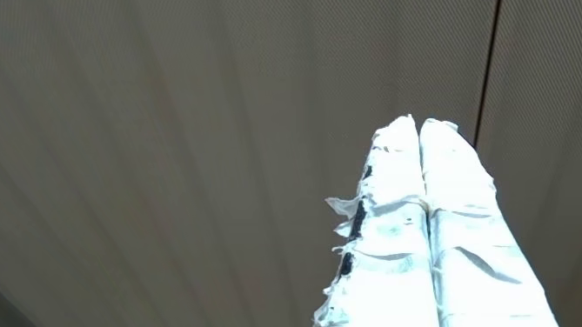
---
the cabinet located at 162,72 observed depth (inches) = 14.3
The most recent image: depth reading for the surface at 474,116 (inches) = 13.9
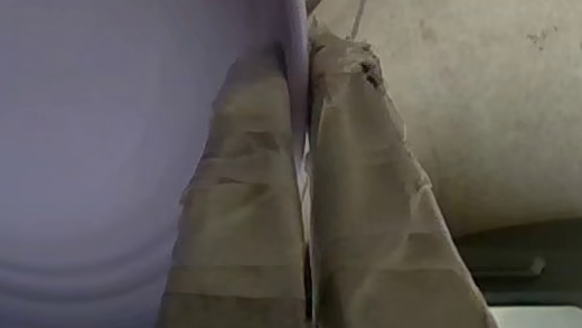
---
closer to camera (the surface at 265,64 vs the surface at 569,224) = surface at 265,64
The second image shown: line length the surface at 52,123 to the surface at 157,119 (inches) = 1.2
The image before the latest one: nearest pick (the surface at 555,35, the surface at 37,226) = surface at 555,35
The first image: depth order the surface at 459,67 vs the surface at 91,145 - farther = surface at 91,145
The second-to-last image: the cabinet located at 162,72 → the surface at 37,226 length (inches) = 9.5
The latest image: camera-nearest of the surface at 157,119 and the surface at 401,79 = surface at 157,119
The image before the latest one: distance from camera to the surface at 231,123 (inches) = 15.4
